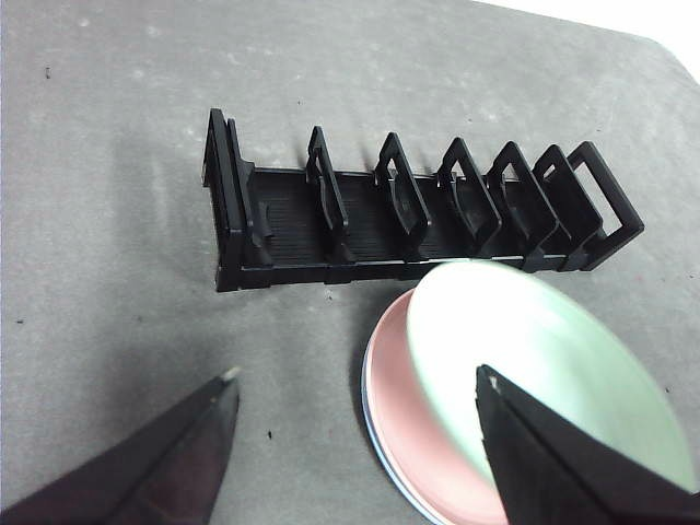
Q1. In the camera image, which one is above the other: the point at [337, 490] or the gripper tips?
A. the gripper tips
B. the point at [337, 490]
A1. A

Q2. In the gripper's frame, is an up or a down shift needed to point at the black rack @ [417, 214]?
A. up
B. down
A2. B

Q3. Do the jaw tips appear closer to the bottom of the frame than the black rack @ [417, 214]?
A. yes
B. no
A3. A

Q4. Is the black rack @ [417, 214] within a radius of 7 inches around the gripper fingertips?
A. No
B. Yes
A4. A

